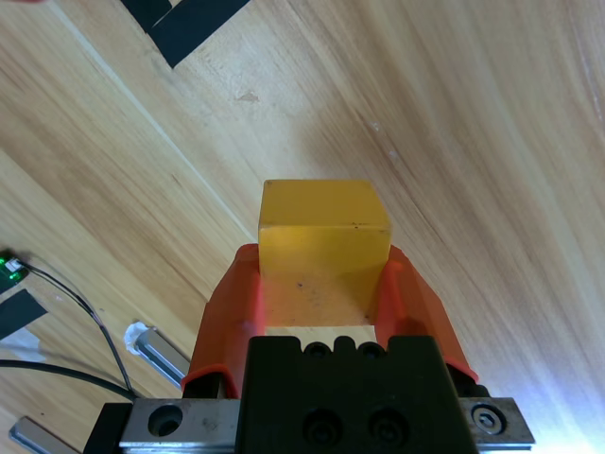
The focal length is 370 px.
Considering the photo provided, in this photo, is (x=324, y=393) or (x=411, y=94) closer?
(x=324, y=393)

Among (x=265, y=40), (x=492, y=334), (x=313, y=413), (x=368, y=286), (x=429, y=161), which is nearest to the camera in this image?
(x=313, y=413)

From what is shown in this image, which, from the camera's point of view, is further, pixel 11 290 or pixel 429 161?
pixel 11 290

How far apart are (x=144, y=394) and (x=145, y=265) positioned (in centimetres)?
13.9

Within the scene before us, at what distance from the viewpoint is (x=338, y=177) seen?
0.709ft

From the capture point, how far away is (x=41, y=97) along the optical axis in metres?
0.207

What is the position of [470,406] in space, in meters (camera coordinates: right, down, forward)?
(0.036, 0.036, 0.078)

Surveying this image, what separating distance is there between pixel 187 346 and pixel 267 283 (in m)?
0.192

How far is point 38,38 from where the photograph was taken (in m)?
0.192

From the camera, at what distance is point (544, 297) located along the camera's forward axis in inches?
9.64

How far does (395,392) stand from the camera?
0.231 feet

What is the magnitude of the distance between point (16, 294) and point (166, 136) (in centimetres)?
18.4

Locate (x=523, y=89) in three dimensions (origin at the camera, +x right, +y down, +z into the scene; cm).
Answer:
(11.3, -7.4, 18.7)

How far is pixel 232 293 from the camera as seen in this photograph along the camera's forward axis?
0.373 feet

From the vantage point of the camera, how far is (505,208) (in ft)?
0.713

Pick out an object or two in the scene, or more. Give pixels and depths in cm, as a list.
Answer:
- yellow cube (322, 247): 12.2 cm

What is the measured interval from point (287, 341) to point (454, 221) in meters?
0.174

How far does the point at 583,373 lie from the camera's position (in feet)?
0.898
